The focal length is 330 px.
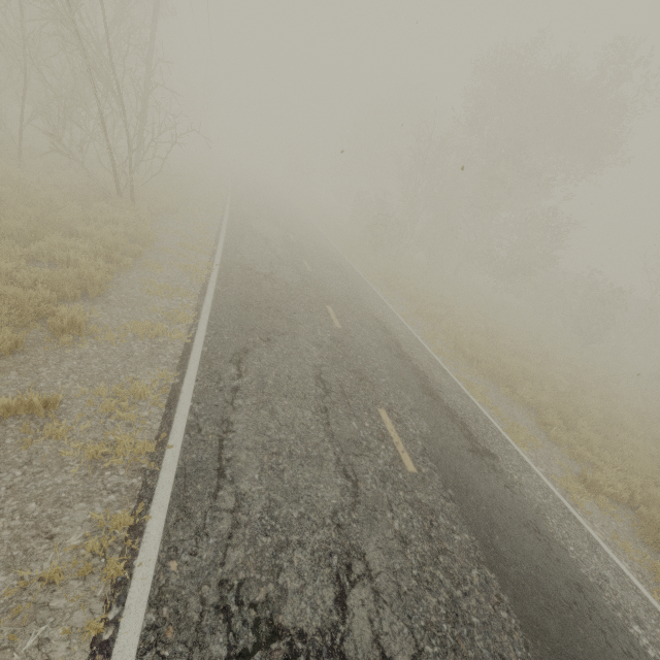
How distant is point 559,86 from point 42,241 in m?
29.8

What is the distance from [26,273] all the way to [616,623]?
10.8m

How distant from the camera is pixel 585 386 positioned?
14.5 metres

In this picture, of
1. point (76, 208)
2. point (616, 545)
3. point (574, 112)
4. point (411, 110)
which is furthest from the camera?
point (411, 110)

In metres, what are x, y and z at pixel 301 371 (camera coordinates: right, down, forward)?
(-0.59, 0.86, 6.81)

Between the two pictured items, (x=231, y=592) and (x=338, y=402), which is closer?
(x=231, y=592)

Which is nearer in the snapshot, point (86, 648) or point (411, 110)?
point (86, 648)

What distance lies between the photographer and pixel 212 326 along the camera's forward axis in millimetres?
7234

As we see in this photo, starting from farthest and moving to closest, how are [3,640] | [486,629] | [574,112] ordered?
[574,112]
[486,629]
[3,640]

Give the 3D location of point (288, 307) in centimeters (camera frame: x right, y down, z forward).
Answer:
(-120, -64, 952)

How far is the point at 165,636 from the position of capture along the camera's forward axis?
2.70 meters

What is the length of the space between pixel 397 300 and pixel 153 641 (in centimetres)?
1484

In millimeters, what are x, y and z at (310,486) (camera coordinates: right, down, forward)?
(-256, 2097, 4430)

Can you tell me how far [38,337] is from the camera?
526 centimetres

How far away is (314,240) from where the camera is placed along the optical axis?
20609 millimetres

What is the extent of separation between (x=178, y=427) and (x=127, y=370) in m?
1.59

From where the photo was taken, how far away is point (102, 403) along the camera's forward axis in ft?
15.2

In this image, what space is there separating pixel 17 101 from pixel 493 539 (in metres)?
28.7

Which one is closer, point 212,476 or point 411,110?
point 212,476

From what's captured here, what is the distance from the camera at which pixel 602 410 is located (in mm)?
13500

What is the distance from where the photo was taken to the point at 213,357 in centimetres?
625

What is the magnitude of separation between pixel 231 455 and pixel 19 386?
2.95m

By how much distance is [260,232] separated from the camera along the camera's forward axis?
16.9 meters
